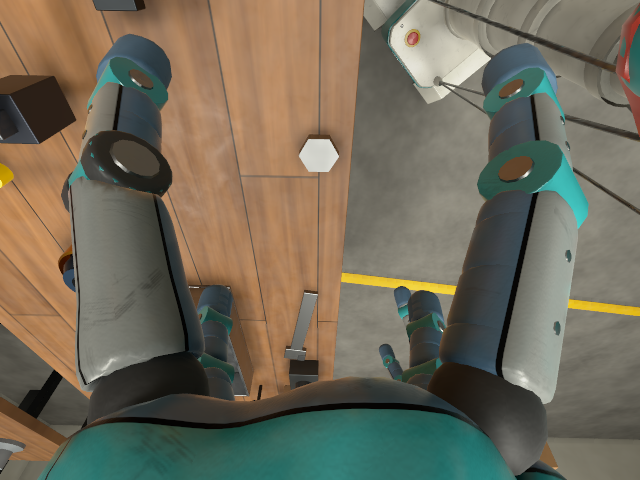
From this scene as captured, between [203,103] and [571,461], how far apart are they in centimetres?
544.2

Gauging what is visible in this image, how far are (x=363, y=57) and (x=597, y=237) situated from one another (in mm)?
1665

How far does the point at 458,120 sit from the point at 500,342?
5.018 feet

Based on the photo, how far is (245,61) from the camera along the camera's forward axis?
1.435ft

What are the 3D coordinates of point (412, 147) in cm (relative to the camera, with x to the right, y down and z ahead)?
(42.5, -42.5, 144.5)

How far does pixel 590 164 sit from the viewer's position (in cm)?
148.4

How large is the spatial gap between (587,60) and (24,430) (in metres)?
2.546

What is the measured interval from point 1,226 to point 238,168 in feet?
1.745

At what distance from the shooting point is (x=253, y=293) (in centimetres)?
77.8

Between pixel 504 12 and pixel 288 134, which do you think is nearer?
pixel 288 134

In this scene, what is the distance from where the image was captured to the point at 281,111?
482 mm

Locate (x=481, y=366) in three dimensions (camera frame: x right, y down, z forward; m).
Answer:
(0.023, 0.018, 0.045)

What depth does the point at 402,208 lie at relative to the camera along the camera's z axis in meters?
1.674

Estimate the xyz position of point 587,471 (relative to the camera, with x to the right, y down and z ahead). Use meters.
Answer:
(3.165, 2.739, 3.724)

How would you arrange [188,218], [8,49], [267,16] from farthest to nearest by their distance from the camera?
[188,218], [8,49], [267,16]

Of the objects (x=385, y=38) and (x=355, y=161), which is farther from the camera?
(x=355, y=161)

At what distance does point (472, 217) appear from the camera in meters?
1.705

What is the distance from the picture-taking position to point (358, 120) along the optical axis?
136.8 centimetres

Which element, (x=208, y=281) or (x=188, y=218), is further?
(x=208, y=281)

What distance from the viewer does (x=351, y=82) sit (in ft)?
1.485

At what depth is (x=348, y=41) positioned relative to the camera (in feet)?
1.375

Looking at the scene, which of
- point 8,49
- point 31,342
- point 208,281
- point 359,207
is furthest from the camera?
point 359,207

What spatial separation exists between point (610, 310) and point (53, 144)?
3.074 meters
